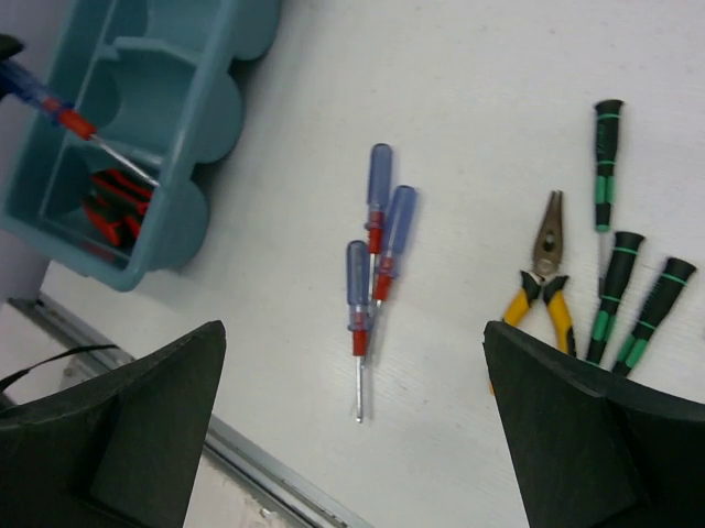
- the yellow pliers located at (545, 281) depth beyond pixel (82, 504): 246mm
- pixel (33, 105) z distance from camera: 344mm
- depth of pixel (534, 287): 318mm
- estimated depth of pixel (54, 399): 85mm
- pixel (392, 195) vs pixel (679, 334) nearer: pixel (679, 334)
